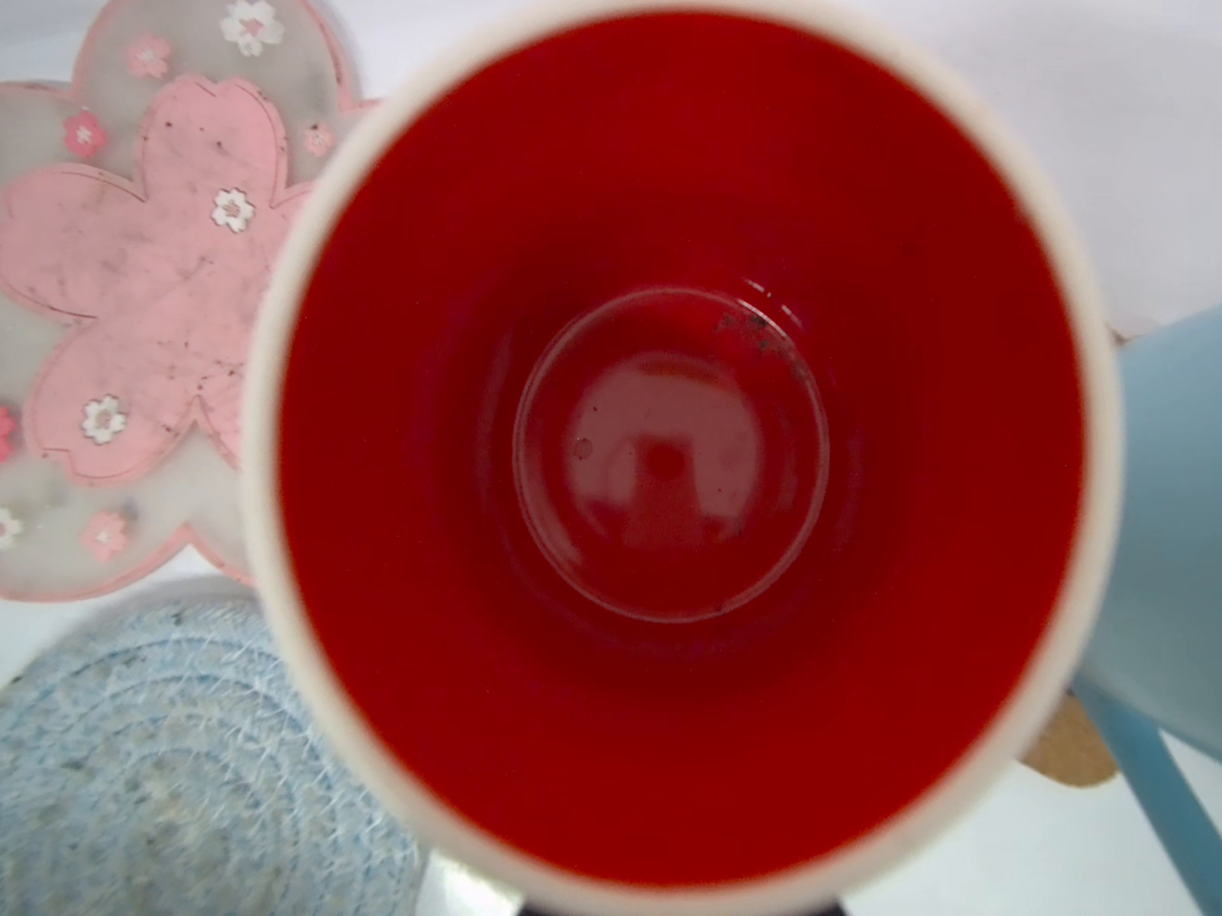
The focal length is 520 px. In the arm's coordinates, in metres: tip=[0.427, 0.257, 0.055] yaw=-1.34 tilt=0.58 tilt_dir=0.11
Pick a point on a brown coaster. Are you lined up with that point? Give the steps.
Brown coaster: pixel (1069, 744)
Going straight down, the gripper lands at: (657, 663)
Error right in the image ≈ 0.110 m
Error up in the image ≈ -0.024 m
Image right, in the arm's axes = (cos(yaw), sin(yaw)) = (cos(-1.34), sin(-1.34)) = (0.229, -0.973)
Image up, in the arm's axes = (-sin(yaw), cos(yaw)) = (0.973, 0.229)
Move = error right · image right + error up · image up = 0.110 · (0.229, -0.973) + (-0.024) · (0.973, 0.229) = (0.002, -0.113) m
Goal = tip + move = (0.427, 0.257) + (0.002, -0.113) = (0.429, 0.144) m
Length of the move = √(0.002² + (-0.113)²) = 0.113 m
Lined up (within 0.02 m)? 0.113 ≥ 0.02, so no
